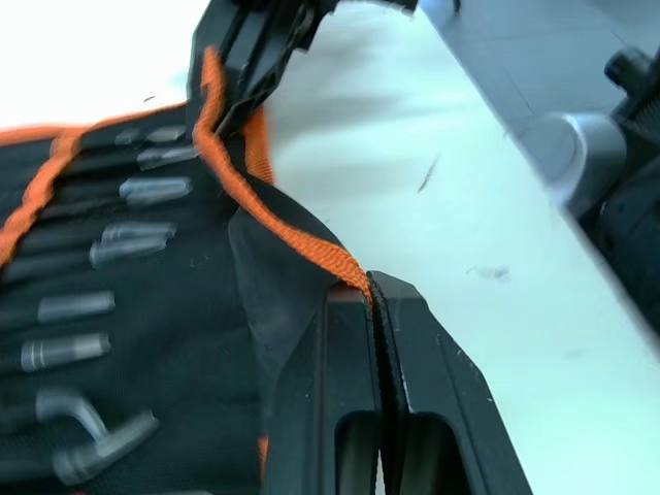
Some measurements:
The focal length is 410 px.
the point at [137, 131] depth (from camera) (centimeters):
17.5
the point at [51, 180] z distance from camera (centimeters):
16.3
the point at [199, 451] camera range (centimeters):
10.7
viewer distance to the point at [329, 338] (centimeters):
6.7
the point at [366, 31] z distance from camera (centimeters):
24.6
